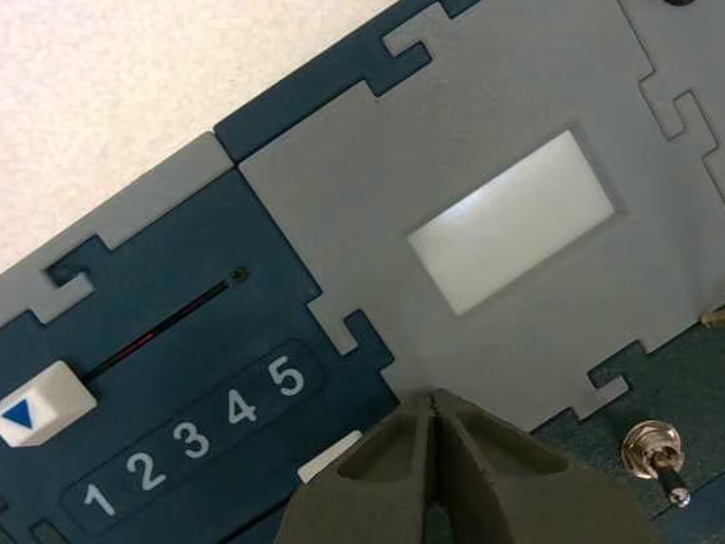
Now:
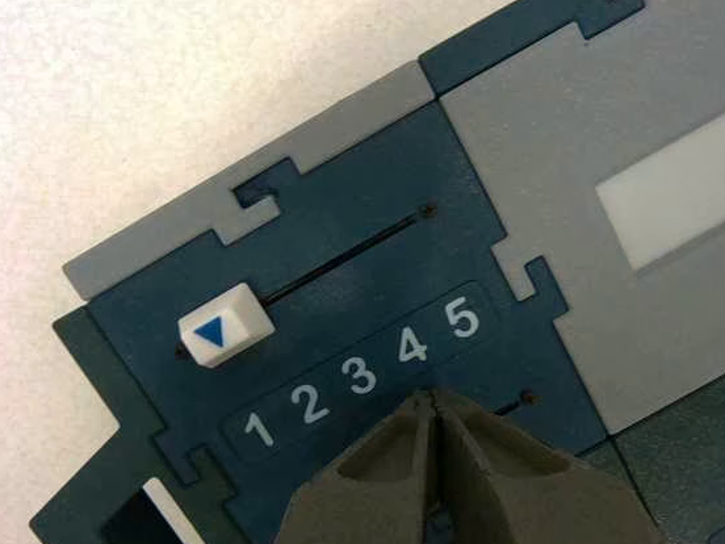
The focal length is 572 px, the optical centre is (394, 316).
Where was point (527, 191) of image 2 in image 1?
[337, 247]
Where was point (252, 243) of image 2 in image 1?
[70, 320]
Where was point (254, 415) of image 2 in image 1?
[92, 487]
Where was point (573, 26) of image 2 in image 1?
[362, 85]
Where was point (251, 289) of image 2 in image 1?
[69, 366]
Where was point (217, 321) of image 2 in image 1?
[23, 403]
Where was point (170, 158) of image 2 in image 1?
[48, 223]
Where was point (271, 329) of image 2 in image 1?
[92, 404]
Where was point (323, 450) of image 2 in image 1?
[168, 515]
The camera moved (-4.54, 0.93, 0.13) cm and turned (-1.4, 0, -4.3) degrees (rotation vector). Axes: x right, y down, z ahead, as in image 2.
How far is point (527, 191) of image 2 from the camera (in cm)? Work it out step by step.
In image 1: (337, 247)
Lens distortion: small
Without the rotation = (337, 247) rotated by (1.4, 0, 4.3) degrees = (343, 229)
Parallax in x = 343 − 527 = -184 px
Pixels from centre = 343 − 394 = -51 px
Depth = (focal length × move right − pixels from centre × move ahead) / parallax = (572 × (-4.54) − (-51) × 0.13) / (-184) = (-2596.88 − (-6.63)) / (-184) = -2590.25 / (-184) = 14.1 cm
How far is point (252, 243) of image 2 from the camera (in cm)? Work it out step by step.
In image 1: (70, 320)
Lens distortion: small
Without the rotation = (70, 320) rotated by (1.4, 0, 4.3) degrees = (71, 282)
Parallax in x = 71 − 252 = -181 px
Pixels from centre = 71 − 394 = -323 px
Depth = (focal length × move right − pixels from centre × move ahead) / parallax = (572 × (-4.54) − (-323) × 0.13) / (-181) = (-2596.88 − (-41.99)) / (-181) = -2554.89 / (-181) = 14.1 cm
